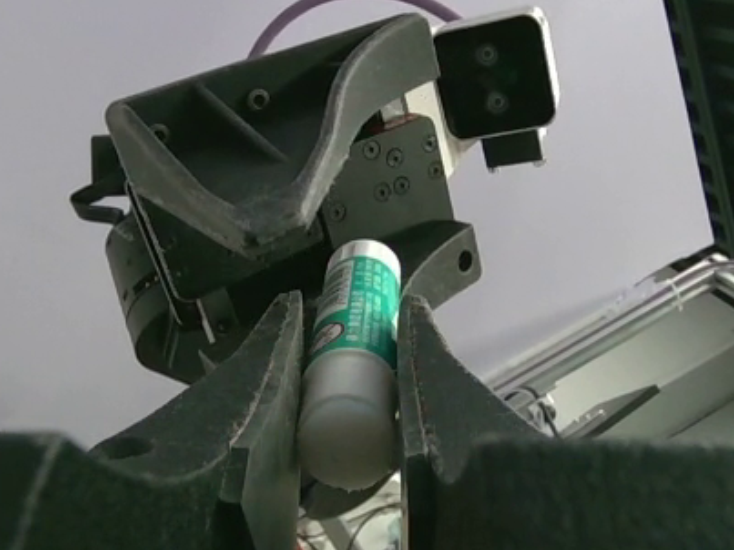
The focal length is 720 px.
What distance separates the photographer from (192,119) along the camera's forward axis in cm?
19.0

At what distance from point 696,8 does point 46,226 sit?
263.2 cm

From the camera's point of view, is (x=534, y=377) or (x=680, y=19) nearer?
(x=534, y=377)

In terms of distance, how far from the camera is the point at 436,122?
0.261m

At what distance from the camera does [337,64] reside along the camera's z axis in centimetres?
20.2

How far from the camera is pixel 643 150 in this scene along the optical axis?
35.10 inches

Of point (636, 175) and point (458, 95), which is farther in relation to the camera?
point (636, 175)

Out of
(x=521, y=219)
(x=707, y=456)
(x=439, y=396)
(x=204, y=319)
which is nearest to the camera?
(x=707, y=456)

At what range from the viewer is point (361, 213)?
0.236 m

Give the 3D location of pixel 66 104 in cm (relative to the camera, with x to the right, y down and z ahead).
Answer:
(-30.8, -17.5, 72.7)

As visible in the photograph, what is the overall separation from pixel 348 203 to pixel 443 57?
71mm

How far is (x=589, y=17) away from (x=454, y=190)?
0.255 m

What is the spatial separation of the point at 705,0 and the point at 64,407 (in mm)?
2634

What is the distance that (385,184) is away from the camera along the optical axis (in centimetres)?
23.8

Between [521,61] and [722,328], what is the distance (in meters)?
3.432

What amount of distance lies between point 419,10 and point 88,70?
35.3cm

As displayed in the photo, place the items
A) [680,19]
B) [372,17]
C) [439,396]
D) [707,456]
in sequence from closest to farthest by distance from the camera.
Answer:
[707,456], [439,396], [372,17], [680,19]

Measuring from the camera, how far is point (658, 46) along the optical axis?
83.5 centimetres

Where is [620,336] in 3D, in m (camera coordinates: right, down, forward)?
(0.354, 0.084, 0.994)

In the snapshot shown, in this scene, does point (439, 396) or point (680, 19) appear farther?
point (680, 19)

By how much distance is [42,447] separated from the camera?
35 millimetres

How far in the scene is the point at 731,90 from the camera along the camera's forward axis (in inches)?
107.68

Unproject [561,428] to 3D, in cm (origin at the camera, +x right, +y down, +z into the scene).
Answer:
(27.1, 21.2, 99.9)
